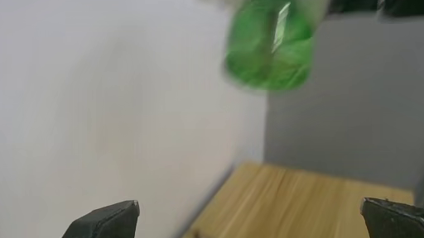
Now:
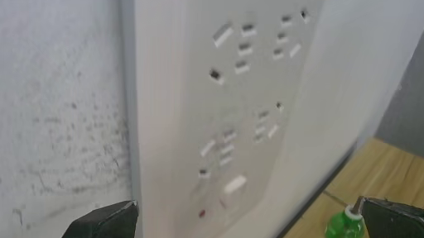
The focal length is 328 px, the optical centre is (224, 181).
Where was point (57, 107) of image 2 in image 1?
out of view
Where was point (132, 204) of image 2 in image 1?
on the gripper
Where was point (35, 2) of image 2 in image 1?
out of view
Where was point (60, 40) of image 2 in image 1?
out of view
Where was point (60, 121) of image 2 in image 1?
out of view
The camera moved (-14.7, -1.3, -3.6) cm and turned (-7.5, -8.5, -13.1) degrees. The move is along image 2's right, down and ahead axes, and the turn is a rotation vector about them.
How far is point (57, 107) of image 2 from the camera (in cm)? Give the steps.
Same point in image 1: out of view, so can't triangulate
Depth ≈ 10.2 cm
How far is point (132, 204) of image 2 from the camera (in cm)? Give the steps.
Same point in image 1: it moves with the camera, so can't triangulate
Depth ≈ 9.7 cm
